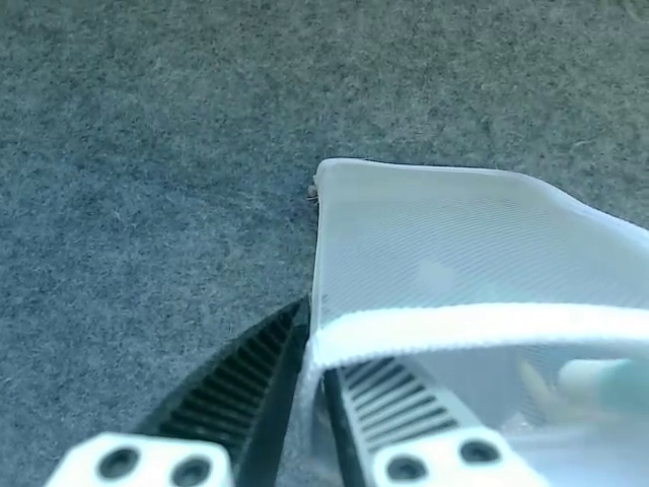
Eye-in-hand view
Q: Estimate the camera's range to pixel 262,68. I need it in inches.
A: 11.9 in
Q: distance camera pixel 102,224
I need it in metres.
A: 0.279 m
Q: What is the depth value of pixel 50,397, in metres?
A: 0.258 m
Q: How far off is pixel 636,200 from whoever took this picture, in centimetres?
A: 28.4 cm
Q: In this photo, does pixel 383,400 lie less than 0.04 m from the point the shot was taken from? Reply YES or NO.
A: NO
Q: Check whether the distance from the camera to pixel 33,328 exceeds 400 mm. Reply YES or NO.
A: NO
